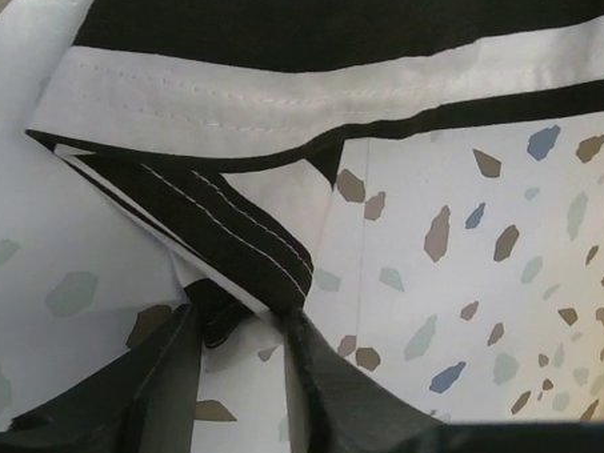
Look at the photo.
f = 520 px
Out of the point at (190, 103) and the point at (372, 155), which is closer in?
the point at (190, 103)
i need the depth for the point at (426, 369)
212 mm
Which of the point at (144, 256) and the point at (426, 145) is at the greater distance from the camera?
the point at (426, 145)
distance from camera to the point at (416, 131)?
172 mm
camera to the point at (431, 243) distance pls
194 mm
